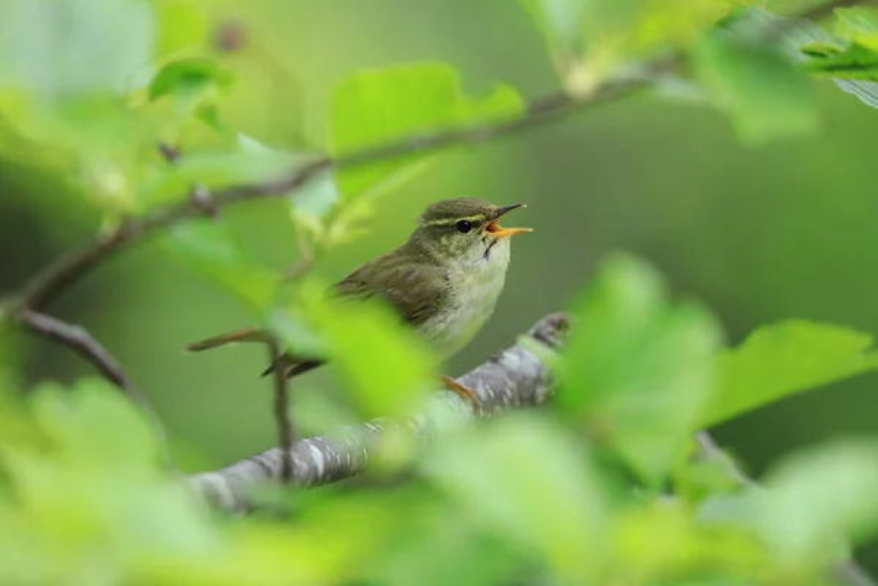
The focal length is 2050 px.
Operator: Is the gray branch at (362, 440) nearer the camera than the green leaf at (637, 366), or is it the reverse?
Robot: green leaf
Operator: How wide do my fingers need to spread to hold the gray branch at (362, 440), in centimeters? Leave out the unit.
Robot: 1.3
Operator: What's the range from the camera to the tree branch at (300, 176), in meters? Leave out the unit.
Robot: 0.573
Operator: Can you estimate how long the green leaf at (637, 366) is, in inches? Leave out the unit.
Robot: 2.4
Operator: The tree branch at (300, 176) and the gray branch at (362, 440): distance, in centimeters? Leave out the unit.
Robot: 15.0
